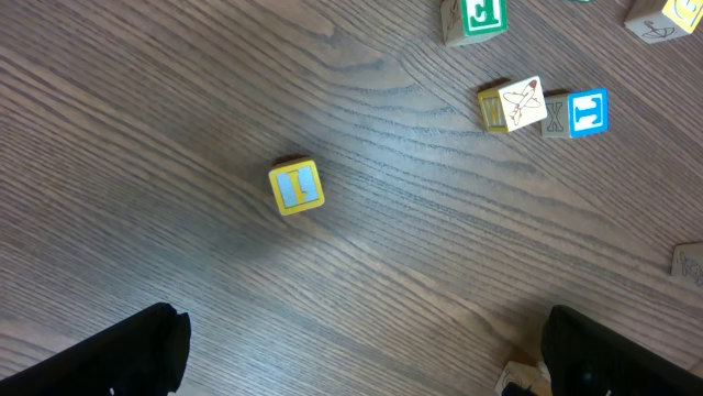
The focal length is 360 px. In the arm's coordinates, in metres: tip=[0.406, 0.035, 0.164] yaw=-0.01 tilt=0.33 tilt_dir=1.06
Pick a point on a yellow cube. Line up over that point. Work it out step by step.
Yellow cube: at (293, 176)
Going straight down, the gripper lands at: (314, 206)
Gap right in the image ≈ -0.014 m
Gap up in the image ≈ 0.025 m
Image right, in the arm's axes = (cos(yaw), sin(yaw)) = (cos(-0.01), sin(-0.01)) = (1.000, -0.010)
Image up, in the arm's axes = (-sin(yaw), cos(yaw)) = (0.010, 1.000)
Move = gap right × image right + gap up × image up = -0.014 × (1.000, -0.010) + 0.025 × (0.010, 1.000) = (-0.014, 0.025) m
Goal = tip + move = (0.406, 0.035) + (-0.014, 0.025) = (0.392, 0.060) m
Distance to move = √((-0.014)² + 0.025²) = 0.029 m
Lined up before moving (within 0.02 m)? 0.029 ≥ 0.02, so no
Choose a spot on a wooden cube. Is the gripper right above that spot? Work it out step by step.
Wooden cube: at (511, 102)
Going straight down, the gripper lands at: (314, 206)
Gap right in the image ≈ 0.129 m
Gap up in the image ≈ 0.074 m
Image right, in the arm's axes = (cos(yaw), sin(yaw)) = (cos(-0.01), sin(-0.01)) = (1.000, -0.010)
Image up, in the arm's axes = (-sin(yaw), cos(yaw)) = (0.010, 1.000)
Move = gap right × image right + gap up × image up = 0.129 × (1.000, -0.010) + 0.074 × (0.010, 1.000) = (0.130, 0.073) m
Goal = tip + move = (0.406, 0.035) + (0.130, 0.073) = (0.536, 0.108) m
Distance to move = √(0.130² + 0.073²) = 0.149 m
Lined up (within 0.02 m)? 0.149 ≥ 0.02, so no
